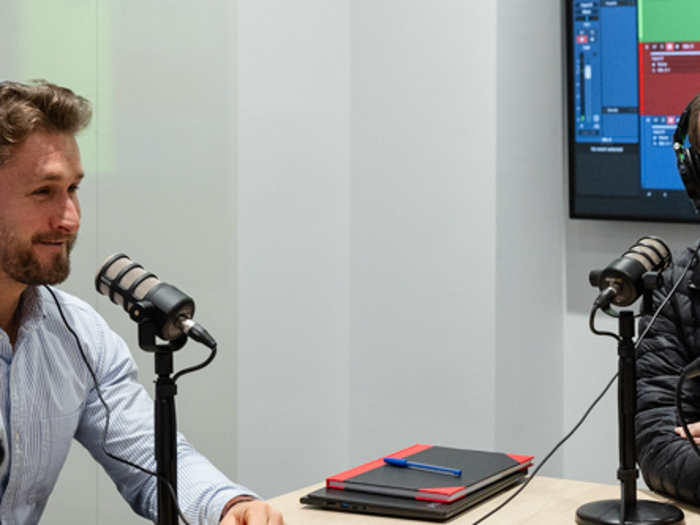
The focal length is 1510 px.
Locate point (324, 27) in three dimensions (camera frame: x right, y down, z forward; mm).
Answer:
(-73, -644, 4207)

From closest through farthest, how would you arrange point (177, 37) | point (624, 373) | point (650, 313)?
1. point (624, 373)
2. point (650, 313)
3. point (177, 37)

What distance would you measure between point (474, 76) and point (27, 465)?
216 centimetres

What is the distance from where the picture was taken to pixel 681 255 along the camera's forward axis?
3.08 m

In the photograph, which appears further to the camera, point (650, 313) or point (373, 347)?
point (373, 347)

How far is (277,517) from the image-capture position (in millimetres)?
2149

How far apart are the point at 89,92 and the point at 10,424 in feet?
4.78

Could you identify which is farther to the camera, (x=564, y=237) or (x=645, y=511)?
(x=564, y=237)

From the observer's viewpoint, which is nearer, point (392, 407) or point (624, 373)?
point (624, 373)

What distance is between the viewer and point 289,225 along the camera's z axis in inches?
162

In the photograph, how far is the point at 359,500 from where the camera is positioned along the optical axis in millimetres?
2470

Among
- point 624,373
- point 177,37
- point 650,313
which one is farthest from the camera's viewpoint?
point 177,37

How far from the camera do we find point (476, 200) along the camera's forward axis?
4086 millimetres

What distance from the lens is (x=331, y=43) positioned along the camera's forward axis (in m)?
4.24

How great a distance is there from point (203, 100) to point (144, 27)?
253mm

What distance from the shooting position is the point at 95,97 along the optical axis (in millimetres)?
3542

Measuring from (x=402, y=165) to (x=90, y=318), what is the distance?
1.90 metres

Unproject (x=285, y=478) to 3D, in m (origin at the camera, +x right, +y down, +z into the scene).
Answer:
(-0.18, 0.60, 4.18)

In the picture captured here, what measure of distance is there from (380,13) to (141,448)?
2.12 meters

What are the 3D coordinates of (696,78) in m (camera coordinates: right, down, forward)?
(0.87, -0.46, 3.97)

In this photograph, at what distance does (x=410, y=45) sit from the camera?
13.7 feet

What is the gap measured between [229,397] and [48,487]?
63.6 inches

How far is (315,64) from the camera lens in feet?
13.7
